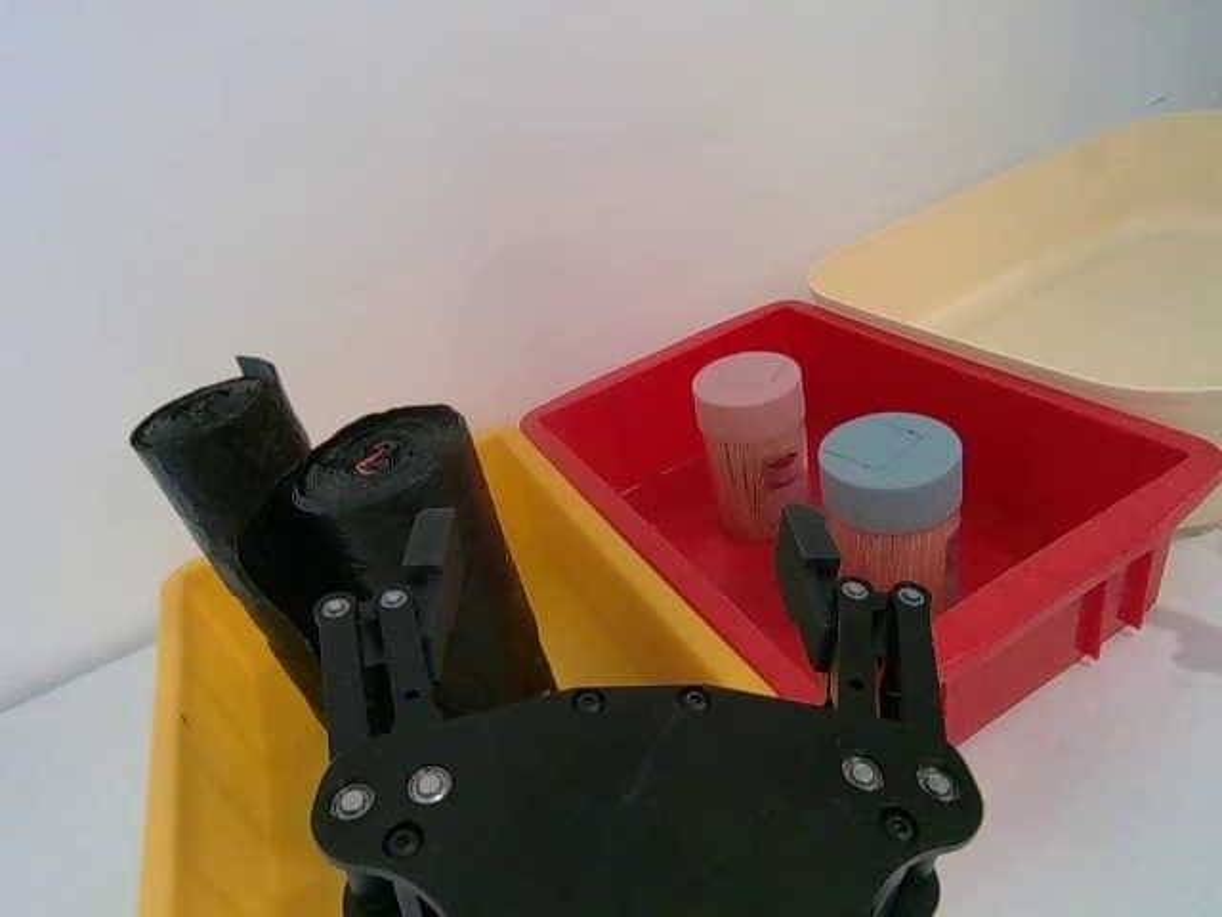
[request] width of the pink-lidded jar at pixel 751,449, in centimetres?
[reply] It's about 4.5 centimetres across.
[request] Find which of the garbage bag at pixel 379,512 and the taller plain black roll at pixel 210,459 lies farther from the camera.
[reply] The taller plain black roll, it's more distant.
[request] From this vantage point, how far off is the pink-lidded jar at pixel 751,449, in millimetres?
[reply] 329 millimetres or so.
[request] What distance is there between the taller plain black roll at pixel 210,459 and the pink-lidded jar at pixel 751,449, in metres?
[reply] It's about 0.209 metres.
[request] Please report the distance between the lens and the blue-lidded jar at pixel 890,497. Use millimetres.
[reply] Around 250 millimetres.
